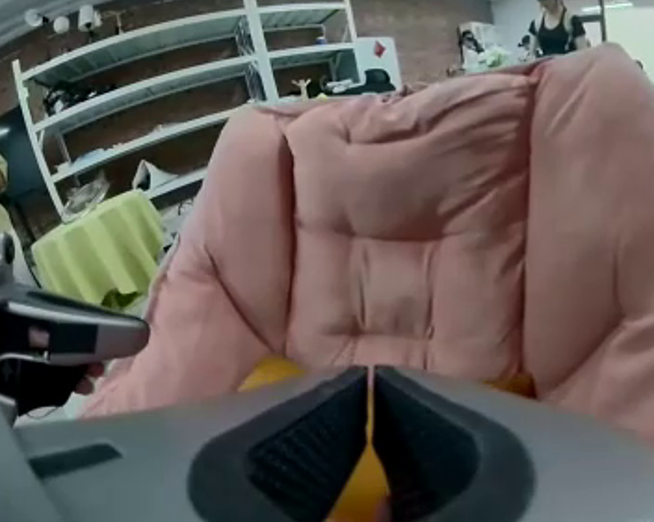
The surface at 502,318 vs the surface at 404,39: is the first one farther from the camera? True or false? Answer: false
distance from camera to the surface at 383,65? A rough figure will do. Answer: The camera is 245 cm from the surface at 383,65.
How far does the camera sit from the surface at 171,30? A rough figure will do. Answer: I'd estimate 171 cm.
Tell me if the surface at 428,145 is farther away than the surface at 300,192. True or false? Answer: false
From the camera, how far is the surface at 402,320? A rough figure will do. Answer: Close to 38 cm.
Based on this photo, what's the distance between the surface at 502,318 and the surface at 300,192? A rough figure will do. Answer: Roughly 34 cm.
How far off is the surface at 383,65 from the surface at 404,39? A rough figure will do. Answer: Approximately 109 cm.
